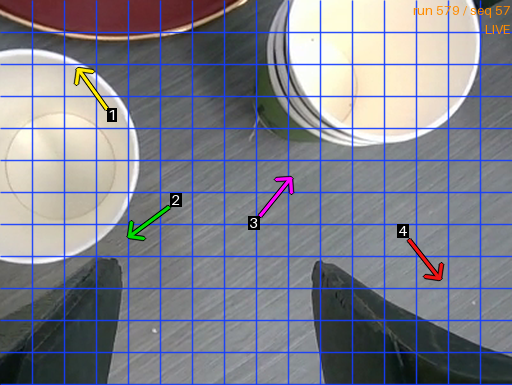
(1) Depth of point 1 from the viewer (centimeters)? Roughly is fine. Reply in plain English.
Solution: The distance between the lens and point 1 is 21 cm.
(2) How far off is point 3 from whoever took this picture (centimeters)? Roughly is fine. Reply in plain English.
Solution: The range from the camera to point 3 is 36 cm.
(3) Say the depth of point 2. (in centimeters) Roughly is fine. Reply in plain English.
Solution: From the lens, point 2 is about 34 cm away.
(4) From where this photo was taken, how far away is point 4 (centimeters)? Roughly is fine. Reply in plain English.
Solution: Point 4 has a depth from the camera of 38 cm.
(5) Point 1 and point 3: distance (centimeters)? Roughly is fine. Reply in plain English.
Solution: The Euclidean distance from point 1 to point 3 measures 19 cm.
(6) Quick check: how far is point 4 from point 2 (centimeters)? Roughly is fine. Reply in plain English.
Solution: The direct distance between point 4 and point 2 works out to 23 cm.
